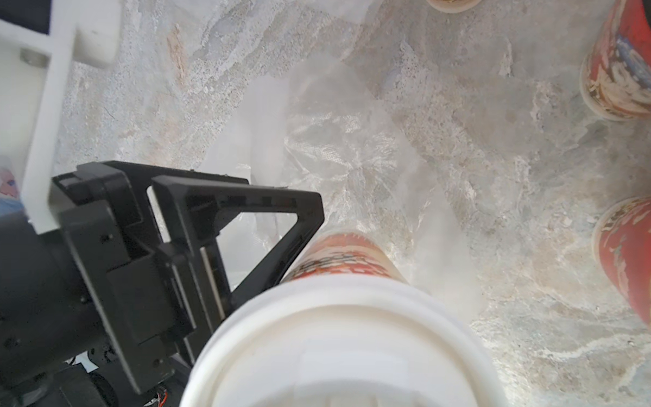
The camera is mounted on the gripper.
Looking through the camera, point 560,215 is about 27 cm away.
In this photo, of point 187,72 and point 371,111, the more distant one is point 187,72.
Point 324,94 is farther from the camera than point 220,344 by 26 cm.
